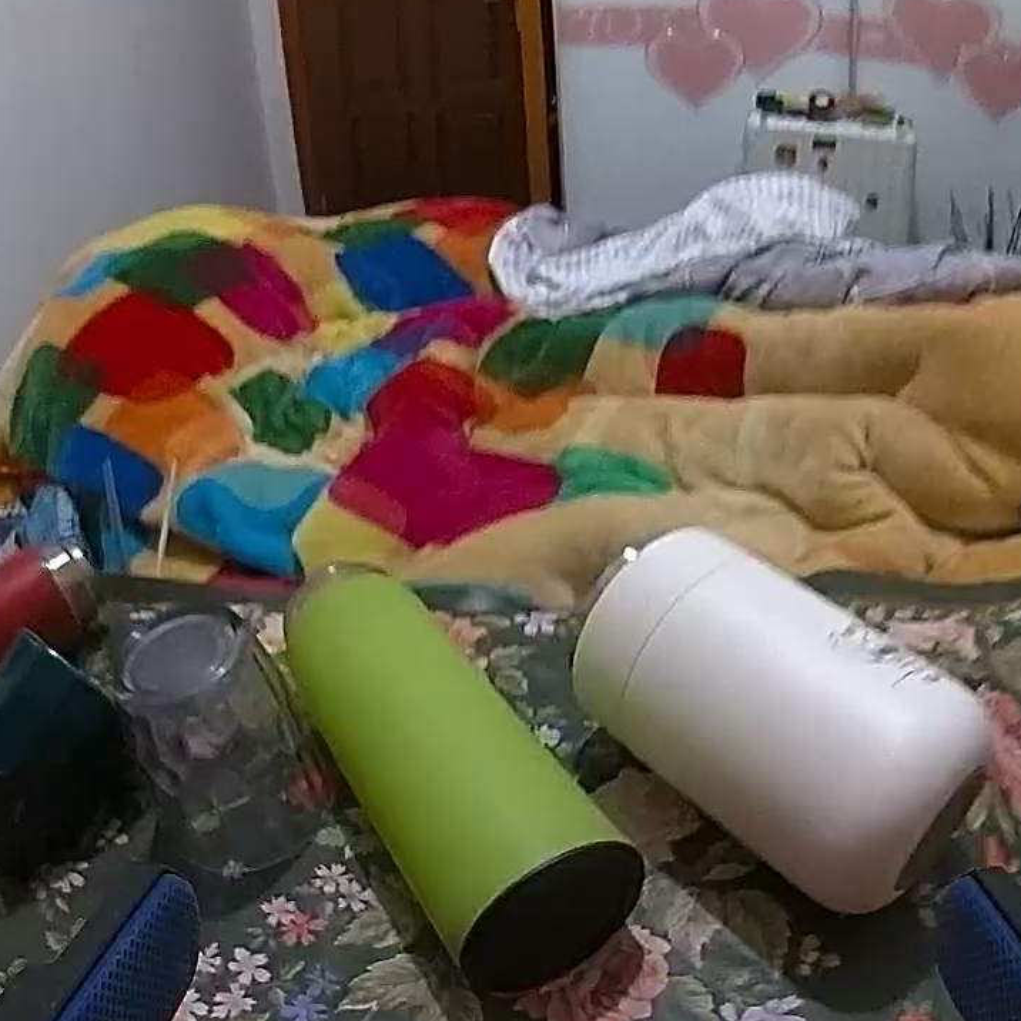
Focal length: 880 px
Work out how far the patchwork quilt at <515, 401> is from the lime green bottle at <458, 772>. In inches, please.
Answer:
about 22.2 in
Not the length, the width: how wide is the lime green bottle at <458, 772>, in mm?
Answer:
about 61 mm
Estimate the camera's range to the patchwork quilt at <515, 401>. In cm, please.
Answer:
about 77.1 cm
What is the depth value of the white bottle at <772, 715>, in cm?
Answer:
about 25.7 cm
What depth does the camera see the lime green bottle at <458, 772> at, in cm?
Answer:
about 26.6 cm
